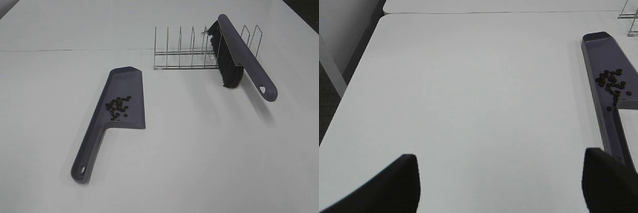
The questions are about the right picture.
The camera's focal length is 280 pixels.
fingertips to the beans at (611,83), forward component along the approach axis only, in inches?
approximately 13.8in
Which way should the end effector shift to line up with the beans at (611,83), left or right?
right
